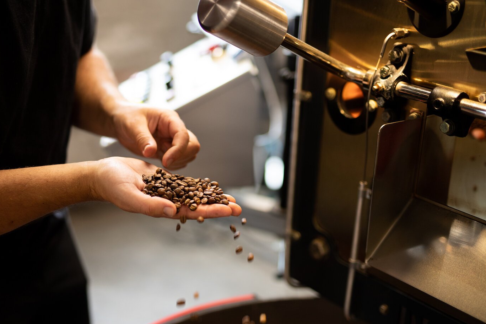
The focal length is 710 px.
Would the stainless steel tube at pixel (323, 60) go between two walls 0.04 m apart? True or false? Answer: True.
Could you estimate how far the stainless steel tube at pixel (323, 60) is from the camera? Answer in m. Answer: In camera coordinates, the stainless steel tube at pixel (323, 60) has a depth of 0.877 m.
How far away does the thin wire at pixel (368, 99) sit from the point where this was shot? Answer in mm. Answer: The estimated depth of the thin wire at pixel (368, 99) from the camera is 888 mm.
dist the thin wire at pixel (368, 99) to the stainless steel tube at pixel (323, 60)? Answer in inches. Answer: The estimated distance from the stainless steel tube at pixel (323, 60) to the thin wire at pixel (368, 99) is 3.0 in.
